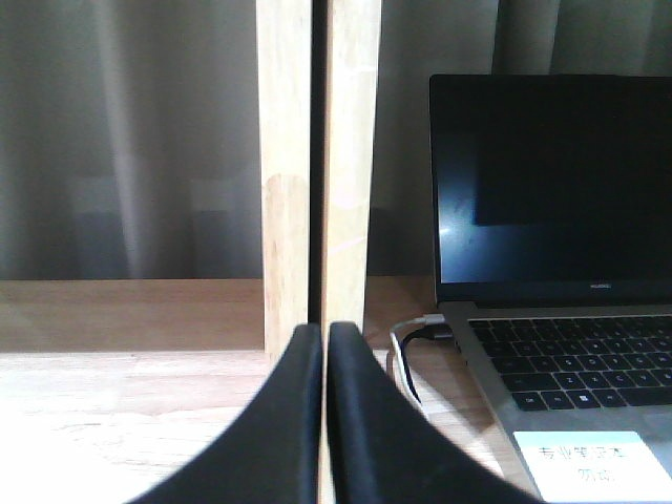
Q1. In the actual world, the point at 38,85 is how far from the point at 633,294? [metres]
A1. 0.62 metres

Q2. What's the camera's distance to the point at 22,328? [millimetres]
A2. 452 millimetres

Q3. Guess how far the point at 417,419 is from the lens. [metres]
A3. 0.08 metres

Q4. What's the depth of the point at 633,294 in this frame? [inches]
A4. 19 inches

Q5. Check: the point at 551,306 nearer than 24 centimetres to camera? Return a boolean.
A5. false

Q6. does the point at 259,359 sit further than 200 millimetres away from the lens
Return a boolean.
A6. true

